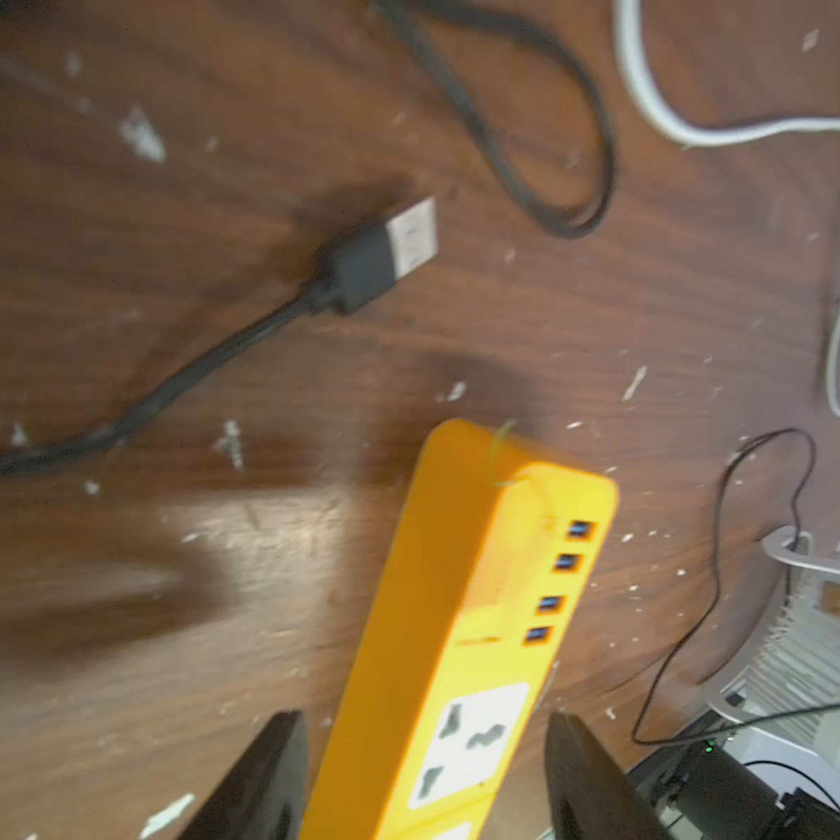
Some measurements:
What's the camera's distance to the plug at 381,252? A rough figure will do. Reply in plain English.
I'd estimate 4 inches.
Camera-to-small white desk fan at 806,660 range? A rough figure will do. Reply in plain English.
About 12 inches.
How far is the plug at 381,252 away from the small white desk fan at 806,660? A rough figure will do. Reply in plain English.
Approximately 14 inches.
